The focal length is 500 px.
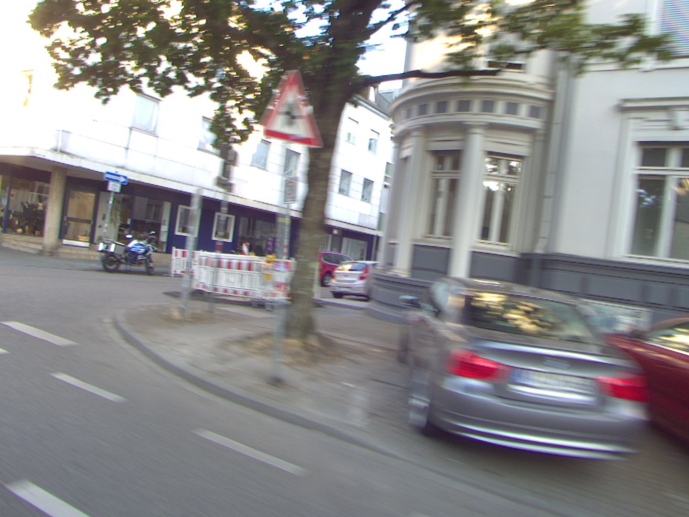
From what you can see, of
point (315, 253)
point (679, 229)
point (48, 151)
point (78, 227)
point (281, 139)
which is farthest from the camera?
point (78, 227)

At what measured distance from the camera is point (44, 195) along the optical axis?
22.7 metres

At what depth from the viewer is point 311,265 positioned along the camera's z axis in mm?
7130

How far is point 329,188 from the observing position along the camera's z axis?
719 centimetres

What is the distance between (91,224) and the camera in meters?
21.6

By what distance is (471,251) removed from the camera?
11.0m

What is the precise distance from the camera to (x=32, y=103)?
63.6 ft

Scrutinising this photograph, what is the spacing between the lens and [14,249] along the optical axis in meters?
19.4

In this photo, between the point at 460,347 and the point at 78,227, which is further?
the point at 78,227

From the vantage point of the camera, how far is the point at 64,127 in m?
18.4

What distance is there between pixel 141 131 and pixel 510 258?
16.3 m

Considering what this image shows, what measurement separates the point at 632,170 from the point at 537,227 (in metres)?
2.13

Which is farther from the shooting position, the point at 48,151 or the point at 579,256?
the point at 48,151

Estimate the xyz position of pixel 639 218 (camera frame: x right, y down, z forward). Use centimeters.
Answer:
(672, -87, 1109)

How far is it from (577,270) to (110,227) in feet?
64.2

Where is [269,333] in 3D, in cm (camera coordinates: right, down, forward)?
(-122, 119, 819)

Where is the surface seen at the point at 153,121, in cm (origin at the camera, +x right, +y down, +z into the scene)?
(-798, -553, 2127)

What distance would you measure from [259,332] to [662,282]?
726cm

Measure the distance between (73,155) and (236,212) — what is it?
26.2 ft

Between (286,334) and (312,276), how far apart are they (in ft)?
2.85

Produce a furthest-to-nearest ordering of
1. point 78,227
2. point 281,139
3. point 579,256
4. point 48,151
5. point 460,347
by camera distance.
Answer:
point 78,227
point 48,151
point 579,256
point 281,139
point 460,347

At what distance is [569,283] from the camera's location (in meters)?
9.60

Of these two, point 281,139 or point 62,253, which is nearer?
point 281,139
